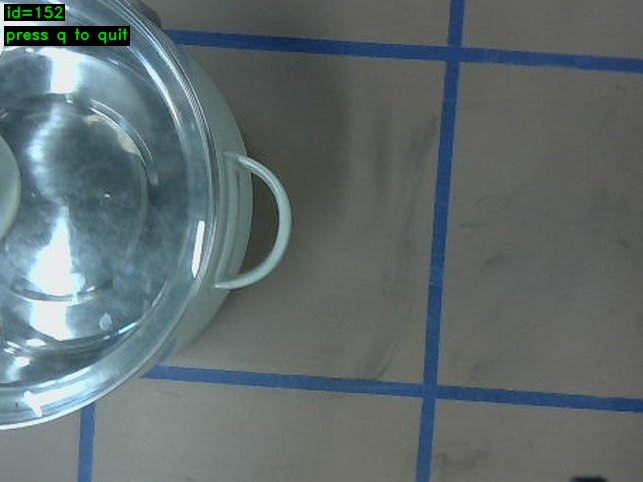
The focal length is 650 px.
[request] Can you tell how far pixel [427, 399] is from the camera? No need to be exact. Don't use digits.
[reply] forty-seven centimetres
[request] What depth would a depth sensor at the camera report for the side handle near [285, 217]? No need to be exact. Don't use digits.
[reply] thirty-six centimetres
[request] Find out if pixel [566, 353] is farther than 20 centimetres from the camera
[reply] yes
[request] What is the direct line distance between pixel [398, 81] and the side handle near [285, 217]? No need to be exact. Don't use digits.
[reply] sixteen centimetres
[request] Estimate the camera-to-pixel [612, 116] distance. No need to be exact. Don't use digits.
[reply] forty-six centimetres
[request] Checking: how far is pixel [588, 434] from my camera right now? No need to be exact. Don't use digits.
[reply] forty-seven centimetres
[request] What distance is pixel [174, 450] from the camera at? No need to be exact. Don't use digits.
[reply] forty-seven centimetres
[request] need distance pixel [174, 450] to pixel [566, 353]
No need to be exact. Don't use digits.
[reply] twenty-nine centimetres
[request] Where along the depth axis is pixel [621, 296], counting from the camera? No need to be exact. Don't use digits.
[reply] forty-six centimetres
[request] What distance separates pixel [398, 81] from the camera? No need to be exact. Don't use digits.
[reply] forty-six centimetres
